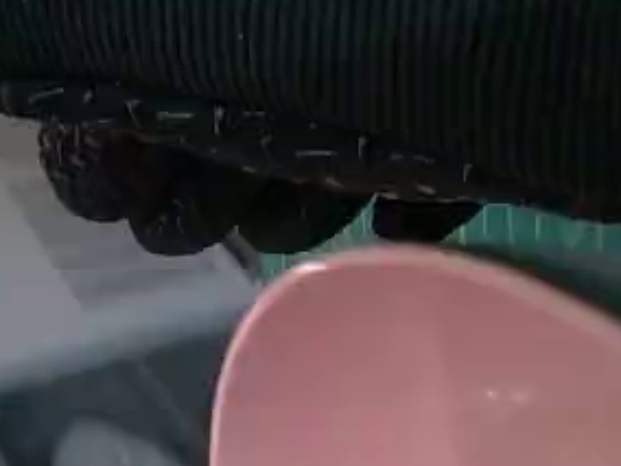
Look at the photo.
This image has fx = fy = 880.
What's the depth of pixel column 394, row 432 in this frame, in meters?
approximately 0.150 m

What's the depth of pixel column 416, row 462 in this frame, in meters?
approximately 0.155 m

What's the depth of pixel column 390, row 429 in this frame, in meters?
approximately 0.150 m

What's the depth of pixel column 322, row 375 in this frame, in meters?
approximately 0.138 m

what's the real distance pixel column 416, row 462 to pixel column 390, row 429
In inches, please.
approximately 0.4 in

